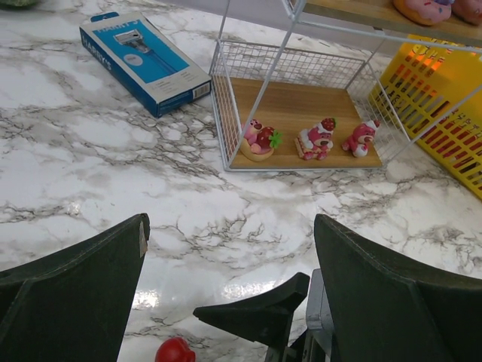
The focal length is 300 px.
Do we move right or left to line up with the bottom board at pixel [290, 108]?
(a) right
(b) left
(a)
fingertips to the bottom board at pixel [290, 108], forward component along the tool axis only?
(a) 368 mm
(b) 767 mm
(a)
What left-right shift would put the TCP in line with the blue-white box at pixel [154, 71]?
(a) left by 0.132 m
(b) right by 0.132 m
(a)
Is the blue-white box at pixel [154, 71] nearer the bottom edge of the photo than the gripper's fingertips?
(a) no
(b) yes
(a)
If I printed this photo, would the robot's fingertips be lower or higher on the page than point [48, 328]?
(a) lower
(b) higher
(b)
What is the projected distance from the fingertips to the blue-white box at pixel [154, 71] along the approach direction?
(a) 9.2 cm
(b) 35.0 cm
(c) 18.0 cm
(b)
